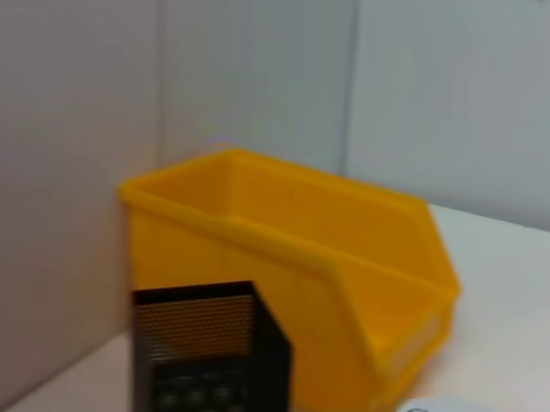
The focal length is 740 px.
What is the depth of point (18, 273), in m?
0.47
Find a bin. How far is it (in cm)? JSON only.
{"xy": [361, 327], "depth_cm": 44.5}
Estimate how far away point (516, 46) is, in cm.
84.4
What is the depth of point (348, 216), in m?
0.58
